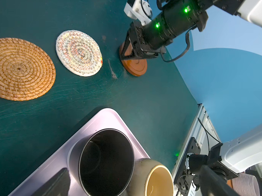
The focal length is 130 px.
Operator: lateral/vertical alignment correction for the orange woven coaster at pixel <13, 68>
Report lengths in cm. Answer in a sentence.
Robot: The end effector points straight at the orange woven coaster at pixel <13, 68> after shifting 20.0 cm to the left and 3.3 cm up.
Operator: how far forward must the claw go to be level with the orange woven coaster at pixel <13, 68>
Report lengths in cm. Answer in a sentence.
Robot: Measured along the approach axis, the fingertips are short of the orange woven coaster at pixel <13, 68> by 15.3 cm.
